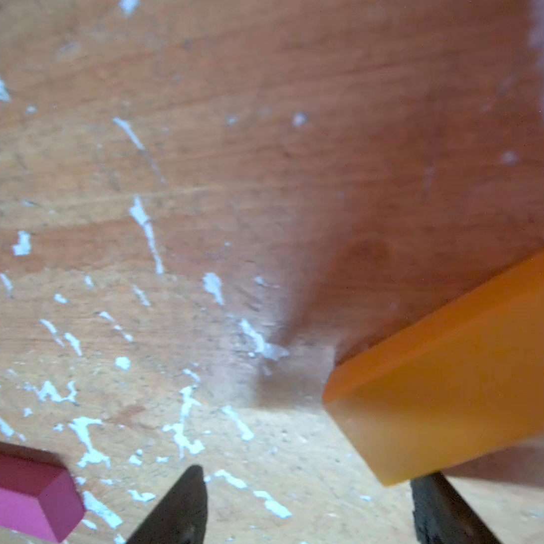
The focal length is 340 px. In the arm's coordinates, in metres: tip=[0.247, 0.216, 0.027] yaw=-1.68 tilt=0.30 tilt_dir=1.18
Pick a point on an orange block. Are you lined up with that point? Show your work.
Orange block: at (489, 367)
Where the gripper would land: (328, 439)
Error right in the image ≈ 0.039 m
Error up in the image ≈ 0.042 m
Image right, in the arm's axes = (cos(yaw), sin(yaw)) = (cos(-1.68), sin(-1.68)) = (-0.109, -0.994)
Image up, in the arm's axes = (-sin(yaw), cos(yaw)) = (0.994, -0.109)
Move = error right × image right + error up × image up = 0.039 × (-0.109, -0.994) + 0.042 × (0.994, -0.109) = (0.037, -0.043) m
New position = tip + move = (0.247, 0.216) + (0.037, -0.043) = (0.284, 0.173) m
Length of the move = √(0.037² + (-0.043)²) = 0.057 m
Lined up (within 0.02 m)? 0.057 ≥ 0.02, so no
